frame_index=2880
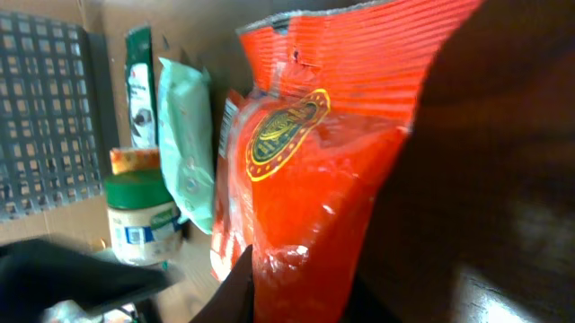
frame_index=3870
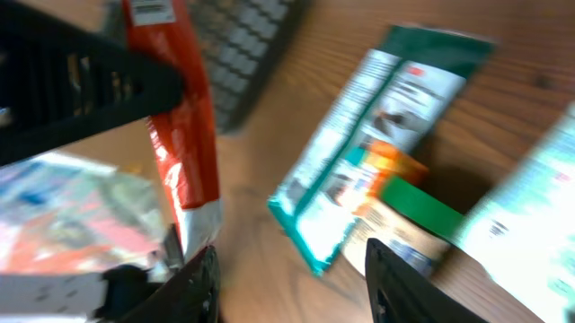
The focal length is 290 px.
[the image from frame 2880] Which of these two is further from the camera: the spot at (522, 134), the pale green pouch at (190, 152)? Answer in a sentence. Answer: Of the pair the spot at (522, 134) and the pale green pouch at (190, 152), the one farther out is the pale green pouch at (190, 152).
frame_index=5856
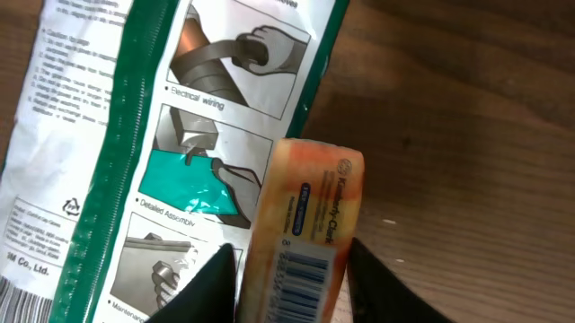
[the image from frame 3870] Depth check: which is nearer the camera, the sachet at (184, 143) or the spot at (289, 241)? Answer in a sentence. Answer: Comparing how far the sachet at (184, 143) and the spot at (289, 241) are from the camera, the nearer is the sachet at (184, 143).
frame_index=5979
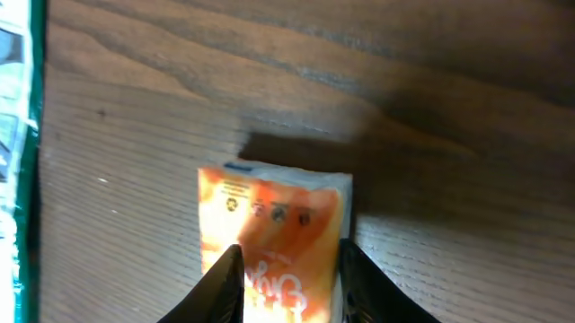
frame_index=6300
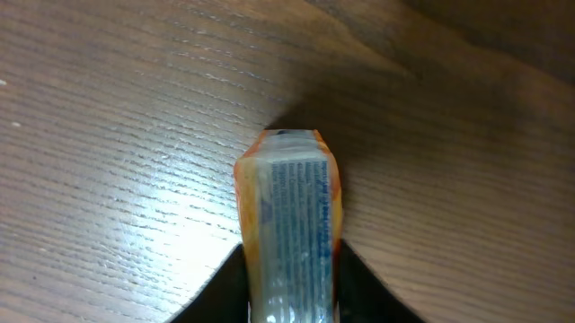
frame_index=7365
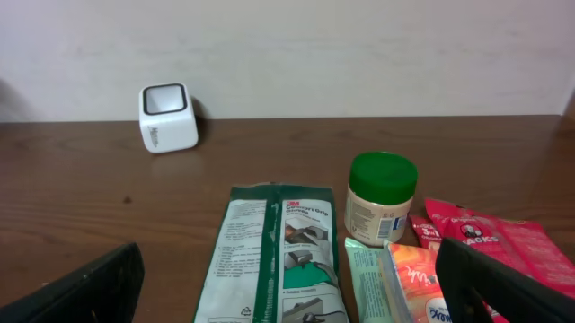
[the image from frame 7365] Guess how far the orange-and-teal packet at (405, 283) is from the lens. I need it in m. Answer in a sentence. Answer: Along the camera's viewing axis, the orange-and-teal packet at (405, 283) is 0.221 m out.
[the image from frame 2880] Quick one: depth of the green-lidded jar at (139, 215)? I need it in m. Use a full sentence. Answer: The distance between the camera and the green-lidded jar at (139, 215) comes out to 0.268 m.
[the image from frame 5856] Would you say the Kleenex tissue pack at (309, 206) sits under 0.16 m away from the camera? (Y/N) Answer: Y
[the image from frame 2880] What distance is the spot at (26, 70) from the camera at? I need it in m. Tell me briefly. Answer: The spot at (26, 70) sits 0.501 m from the camera.
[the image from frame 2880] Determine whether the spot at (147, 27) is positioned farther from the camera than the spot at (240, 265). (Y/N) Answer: Y
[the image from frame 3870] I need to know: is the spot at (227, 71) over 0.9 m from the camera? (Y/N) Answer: N
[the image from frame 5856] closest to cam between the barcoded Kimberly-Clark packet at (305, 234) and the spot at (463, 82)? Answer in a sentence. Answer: The nearer to the camera, of the barcoded Kimberly-Clark packet at (305, 234) and the spot at (463, 82), is the barcoded Kimberly-Clark packet at (305, 234).
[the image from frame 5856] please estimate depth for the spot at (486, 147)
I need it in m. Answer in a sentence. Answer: From where the picture was taken, the spot at (486, 147) is about 0.120 m away.
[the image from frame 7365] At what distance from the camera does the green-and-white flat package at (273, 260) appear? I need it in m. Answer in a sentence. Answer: The camera is separated from the green-and-white flat package at (273, 260) by 0.281 m.
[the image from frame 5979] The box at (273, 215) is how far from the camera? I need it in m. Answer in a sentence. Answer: The box at (273, 215) has a depth from the camera of 0.087 m.
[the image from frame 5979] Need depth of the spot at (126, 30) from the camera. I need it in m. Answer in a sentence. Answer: The spot at (126, 30) has a depth from the camera of 0.133 m.
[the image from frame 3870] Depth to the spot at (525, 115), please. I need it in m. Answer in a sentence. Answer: The distance between the lens and the spot at (525, 115) is 0.238 m.
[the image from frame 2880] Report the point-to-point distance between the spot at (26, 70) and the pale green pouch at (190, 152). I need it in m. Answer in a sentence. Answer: The distance separating the spot at (26, 70) and the pale green pouch at (190, 152) is roughly 0.498 m.
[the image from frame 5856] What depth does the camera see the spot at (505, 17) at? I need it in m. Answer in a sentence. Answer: From the lens, the spot at (505, 17) is about 0.117 m away.
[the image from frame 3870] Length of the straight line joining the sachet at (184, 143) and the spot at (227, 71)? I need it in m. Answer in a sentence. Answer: The actual distance between the sachet at (184, 143) and the spot at (227, 71) is close to 0.411 m.
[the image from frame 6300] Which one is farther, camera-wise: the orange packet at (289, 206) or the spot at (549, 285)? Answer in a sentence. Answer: When the orange packet at (289, 206) and the spot at (549, 285) are compared by camera distance, the farther is the spot at (549, 285).
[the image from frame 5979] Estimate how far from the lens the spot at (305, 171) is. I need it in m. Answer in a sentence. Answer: Seen from the camera, the spot at (305, 171) lies at a depth of 0.110 m.
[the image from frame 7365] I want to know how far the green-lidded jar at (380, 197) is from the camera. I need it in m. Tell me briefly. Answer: The green-lidded jar at (380, 197) sits 0.279 m from the camera.
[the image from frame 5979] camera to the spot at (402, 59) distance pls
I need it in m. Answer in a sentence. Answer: In camera coordinates, the spot at (402, 59) has a depth of 0.097 m.
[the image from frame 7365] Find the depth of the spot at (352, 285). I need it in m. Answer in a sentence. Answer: Measured from the camera, the spot at (352, 285) is 0.274 m away.
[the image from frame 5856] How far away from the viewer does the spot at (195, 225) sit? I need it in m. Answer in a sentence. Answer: Relative to the camera, the spot at (195, 225) sits at a depth of 0.118 m.
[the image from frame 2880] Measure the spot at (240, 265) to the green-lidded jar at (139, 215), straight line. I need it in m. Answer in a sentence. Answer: A straight line from the spot at (240, 265) to the green-lidded jar at (139, 215) would be 0.227 m long.
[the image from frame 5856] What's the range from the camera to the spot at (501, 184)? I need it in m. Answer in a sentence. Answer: Looking through the camera, the spot at (501, 184) is about 0.120 m away.
